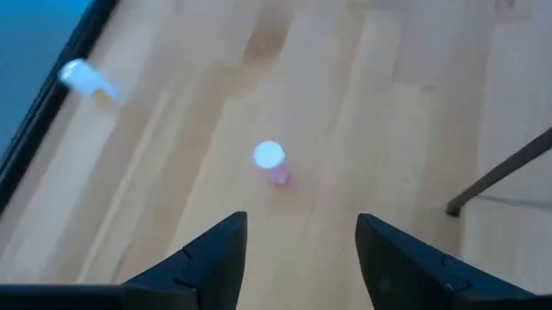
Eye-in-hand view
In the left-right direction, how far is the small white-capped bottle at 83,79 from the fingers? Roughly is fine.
24 centimetres left
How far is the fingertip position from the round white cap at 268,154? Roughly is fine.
18 centimetres
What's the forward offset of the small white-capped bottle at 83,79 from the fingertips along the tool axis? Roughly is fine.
29 centimetres
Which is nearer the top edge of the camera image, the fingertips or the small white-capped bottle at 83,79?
the small white-capped bottle at 83,79
